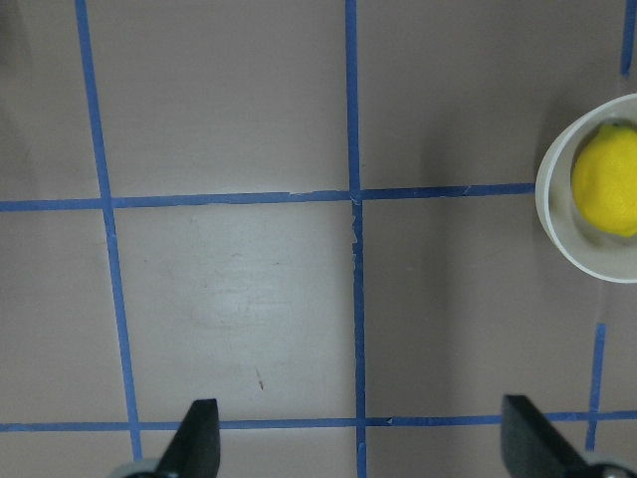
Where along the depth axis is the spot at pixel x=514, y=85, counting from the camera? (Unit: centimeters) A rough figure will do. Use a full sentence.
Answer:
The distance from the camera to the spot at pixel x=514, y=85 is 41 centimeters.
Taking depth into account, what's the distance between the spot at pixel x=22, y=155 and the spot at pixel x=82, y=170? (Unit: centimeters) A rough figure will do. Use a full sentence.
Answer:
The distance separating the spot at pixel x=22, y=155 and the spot at pixel x=82, y=170 is roughly 6 centimeters.
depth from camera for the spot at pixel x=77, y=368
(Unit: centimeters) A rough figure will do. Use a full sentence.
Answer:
Along the camera's viewing axis, the spot at pixel x=77, y=368 is 48 centimeters out.
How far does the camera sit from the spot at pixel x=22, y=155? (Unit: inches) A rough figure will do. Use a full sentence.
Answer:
Looking through the camera, the spot at pixel x=22, y=155 is about 17 inches away.
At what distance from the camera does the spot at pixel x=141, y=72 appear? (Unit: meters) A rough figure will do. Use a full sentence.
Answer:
The distance from the camera to the spot at pixel x=141, y=72 is 0.41 meters.
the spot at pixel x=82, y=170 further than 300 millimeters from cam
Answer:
yes
